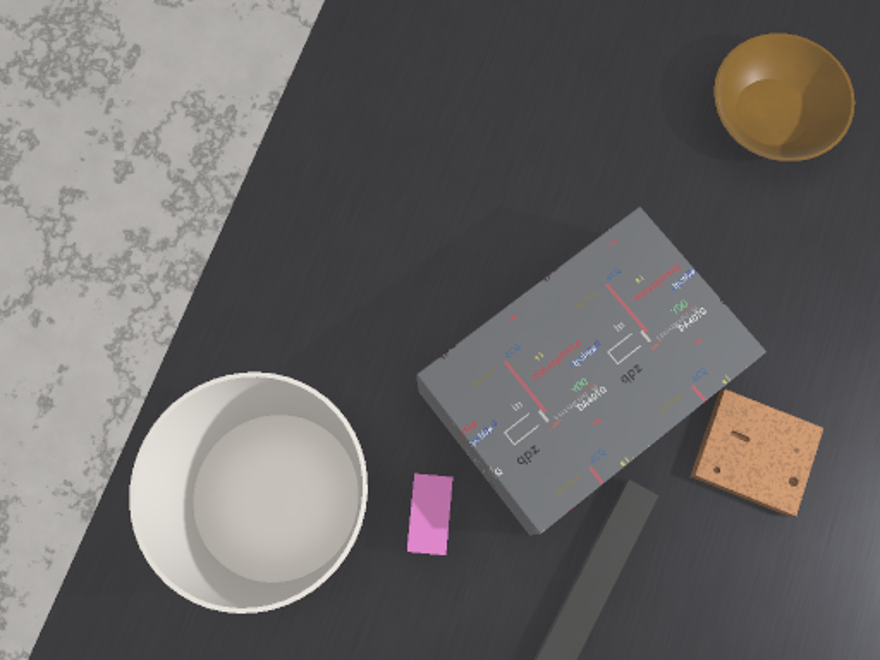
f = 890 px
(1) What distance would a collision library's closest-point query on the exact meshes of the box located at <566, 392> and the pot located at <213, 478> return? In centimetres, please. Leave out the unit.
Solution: 7.3
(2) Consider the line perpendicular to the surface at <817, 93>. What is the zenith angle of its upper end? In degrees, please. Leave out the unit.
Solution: 40
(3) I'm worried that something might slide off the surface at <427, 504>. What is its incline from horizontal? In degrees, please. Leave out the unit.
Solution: 0
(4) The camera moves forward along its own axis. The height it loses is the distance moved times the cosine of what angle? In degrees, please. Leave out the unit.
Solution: 13
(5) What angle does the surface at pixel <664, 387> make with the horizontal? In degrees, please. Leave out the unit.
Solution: 0
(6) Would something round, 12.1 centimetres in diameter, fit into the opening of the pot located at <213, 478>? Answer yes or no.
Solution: Yes
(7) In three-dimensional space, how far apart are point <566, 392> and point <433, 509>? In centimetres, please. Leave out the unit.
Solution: 15.8
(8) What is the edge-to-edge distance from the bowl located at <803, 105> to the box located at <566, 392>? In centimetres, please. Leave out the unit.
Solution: 14.0
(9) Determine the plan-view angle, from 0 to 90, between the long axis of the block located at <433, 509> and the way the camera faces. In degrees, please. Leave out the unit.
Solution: 5
